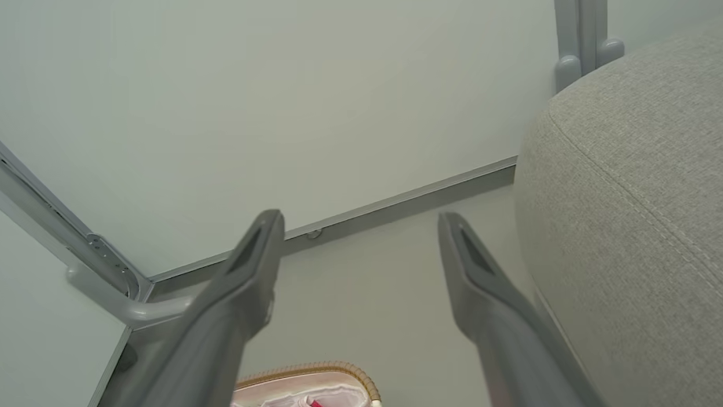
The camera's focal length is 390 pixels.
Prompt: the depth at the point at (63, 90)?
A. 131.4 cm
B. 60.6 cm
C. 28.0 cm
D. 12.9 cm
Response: B.

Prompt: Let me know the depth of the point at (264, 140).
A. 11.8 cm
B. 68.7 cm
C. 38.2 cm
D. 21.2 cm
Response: B.

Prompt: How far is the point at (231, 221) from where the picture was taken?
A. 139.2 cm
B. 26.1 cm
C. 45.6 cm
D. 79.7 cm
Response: D.

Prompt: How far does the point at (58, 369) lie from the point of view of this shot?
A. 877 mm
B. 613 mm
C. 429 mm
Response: B.

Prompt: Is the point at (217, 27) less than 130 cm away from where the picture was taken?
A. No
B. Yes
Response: B.

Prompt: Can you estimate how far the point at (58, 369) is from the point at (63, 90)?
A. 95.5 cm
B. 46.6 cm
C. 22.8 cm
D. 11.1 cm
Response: B.

